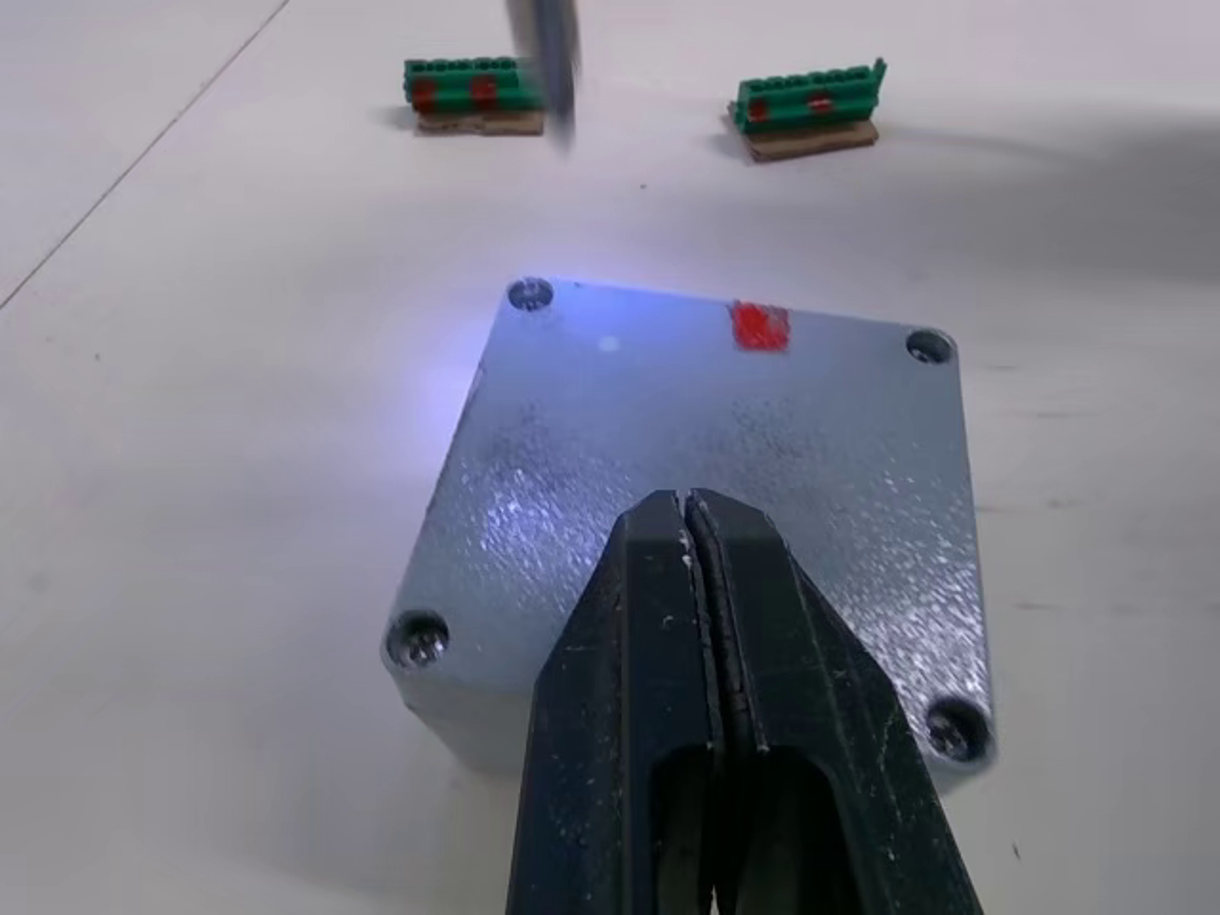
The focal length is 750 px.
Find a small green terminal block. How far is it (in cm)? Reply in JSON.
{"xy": [828, 96], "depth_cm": 22.7}
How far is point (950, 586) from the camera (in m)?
0.097
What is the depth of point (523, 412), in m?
0.111
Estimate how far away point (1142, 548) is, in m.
0.154
